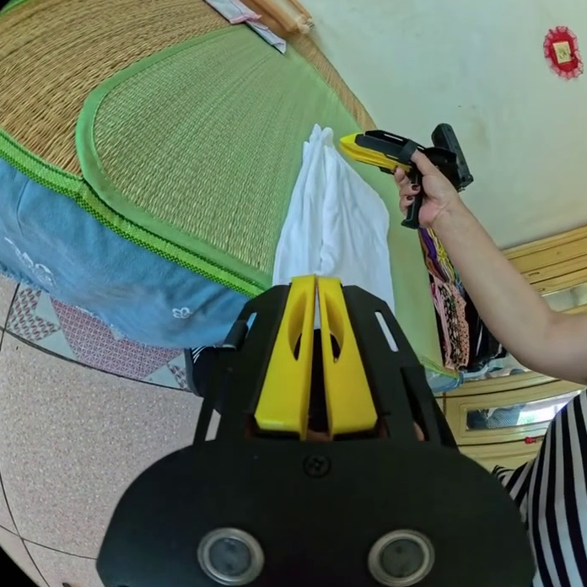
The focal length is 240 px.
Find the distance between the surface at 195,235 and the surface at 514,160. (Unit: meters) 1.985
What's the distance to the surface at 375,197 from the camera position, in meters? 0.676
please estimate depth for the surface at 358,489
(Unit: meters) 0.043
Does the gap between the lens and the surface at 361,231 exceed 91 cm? No
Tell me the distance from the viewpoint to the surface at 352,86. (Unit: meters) 0.967
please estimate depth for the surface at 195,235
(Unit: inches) 9.6
